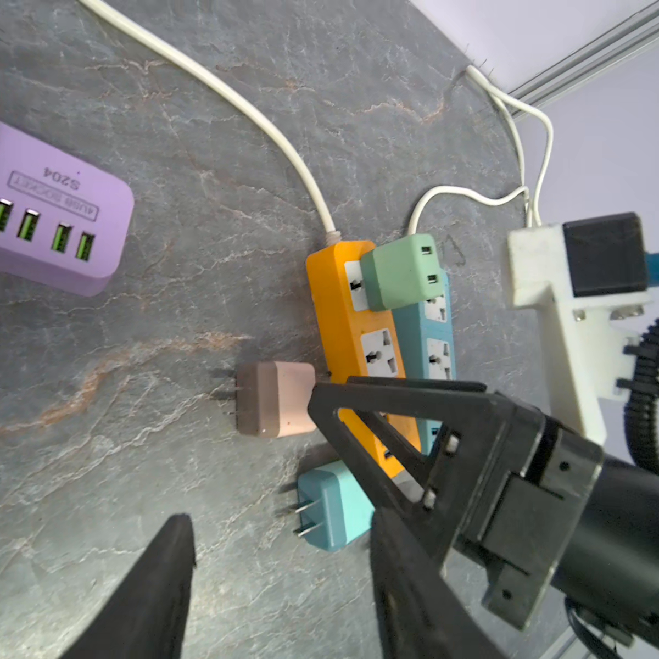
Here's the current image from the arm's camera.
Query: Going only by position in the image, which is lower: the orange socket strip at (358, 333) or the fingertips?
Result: The fingertips.
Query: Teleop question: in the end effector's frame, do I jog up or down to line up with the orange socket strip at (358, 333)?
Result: Down.
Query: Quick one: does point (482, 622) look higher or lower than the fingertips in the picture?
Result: Lower.
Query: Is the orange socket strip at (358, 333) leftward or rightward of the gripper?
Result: Right.
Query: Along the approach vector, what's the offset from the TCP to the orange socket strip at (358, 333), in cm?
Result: 16.7 centimetres.
